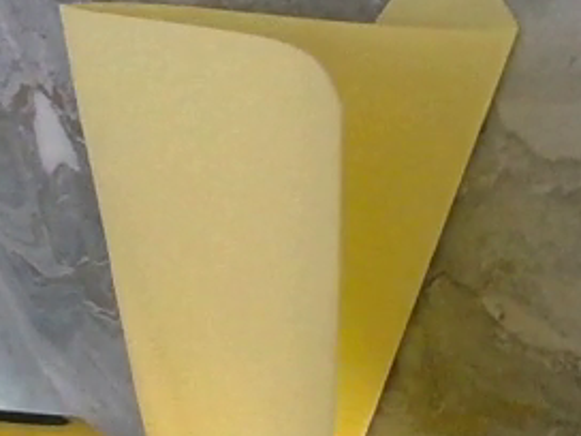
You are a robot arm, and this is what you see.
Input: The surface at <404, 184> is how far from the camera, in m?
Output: 0.091
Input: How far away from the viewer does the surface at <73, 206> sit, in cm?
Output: 18.1
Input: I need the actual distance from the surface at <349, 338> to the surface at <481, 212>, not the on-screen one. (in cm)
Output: 2.8
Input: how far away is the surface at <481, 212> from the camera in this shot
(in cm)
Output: 8.6
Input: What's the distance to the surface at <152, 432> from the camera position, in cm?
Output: 15.8
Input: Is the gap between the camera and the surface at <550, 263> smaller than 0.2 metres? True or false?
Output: True.
